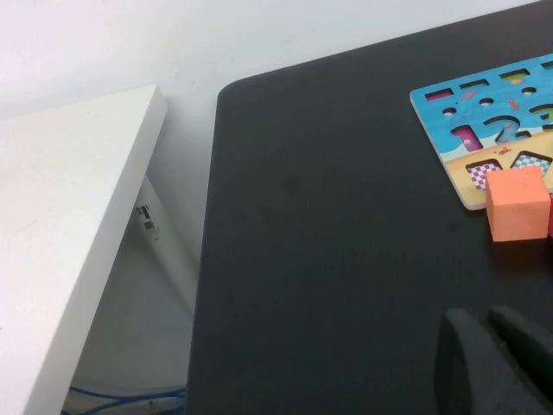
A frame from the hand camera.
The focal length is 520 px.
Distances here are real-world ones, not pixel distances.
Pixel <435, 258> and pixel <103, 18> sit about 444 millimetres from each other.
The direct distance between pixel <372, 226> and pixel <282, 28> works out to 311 millimetres.
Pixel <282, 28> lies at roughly 600 millimetres from the camera.
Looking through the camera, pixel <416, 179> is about 420 millimetres away.
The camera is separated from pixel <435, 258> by 354 millimetres.
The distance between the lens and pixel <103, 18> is 578 millimetres.
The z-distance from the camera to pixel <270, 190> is 453 millimetres.
